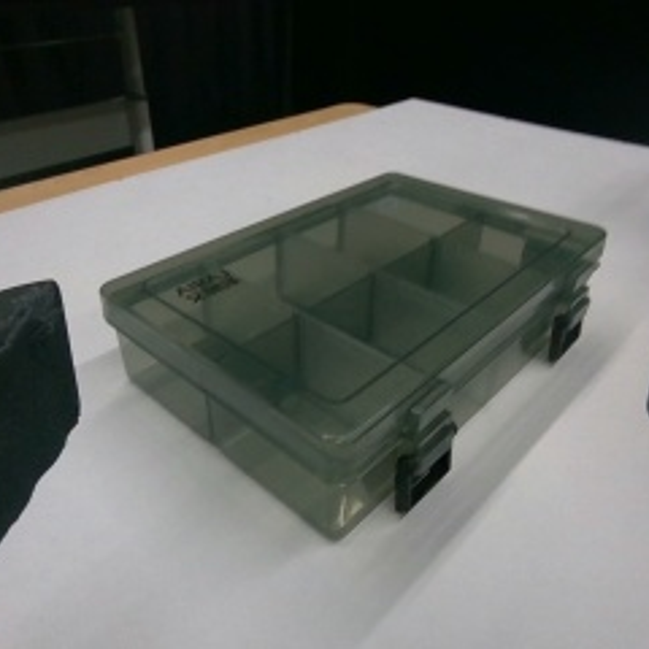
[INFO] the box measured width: 196 mm.
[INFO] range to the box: 222 mm.
